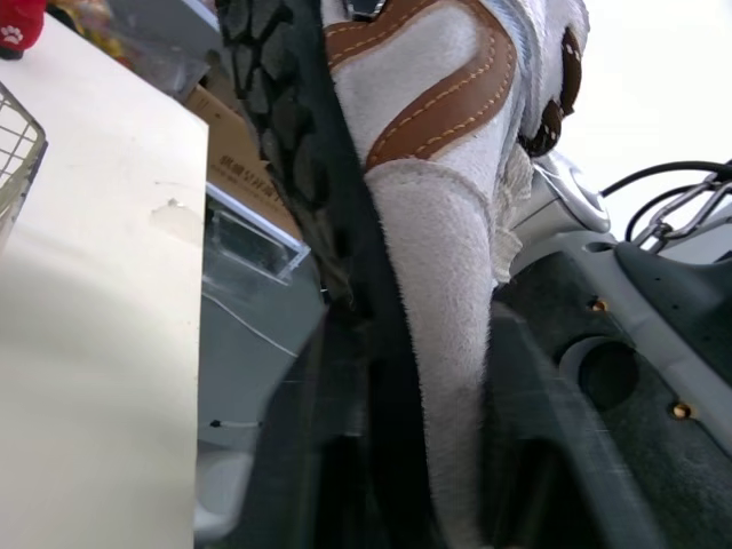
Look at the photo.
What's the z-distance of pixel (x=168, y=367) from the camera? 33.9 cm
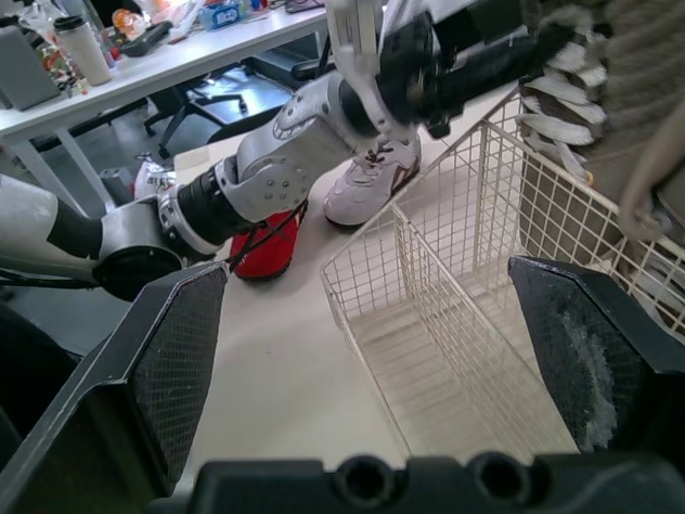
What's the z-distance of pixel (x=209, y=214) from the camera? 32.4 cm
